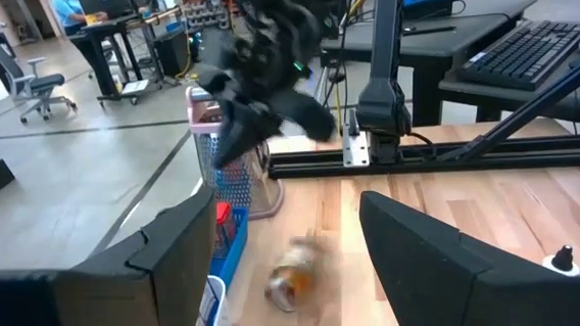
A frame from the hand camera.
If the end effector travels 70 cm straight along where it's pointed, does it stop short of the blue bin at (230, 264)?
No
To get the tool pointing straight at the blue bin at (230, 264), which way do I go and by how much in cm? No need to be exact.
5 cm to the left / 27 cm down
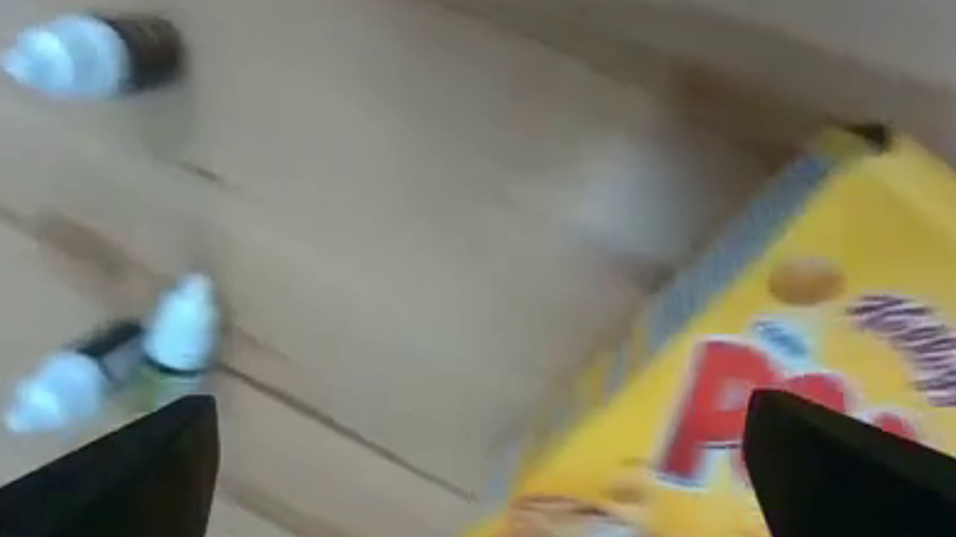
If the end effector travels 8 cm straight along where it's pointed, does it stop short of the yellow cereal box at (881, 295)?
No
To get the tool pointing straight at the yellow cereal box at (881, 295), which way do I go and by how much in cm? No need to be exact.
7 cm to the right / 1 cm up
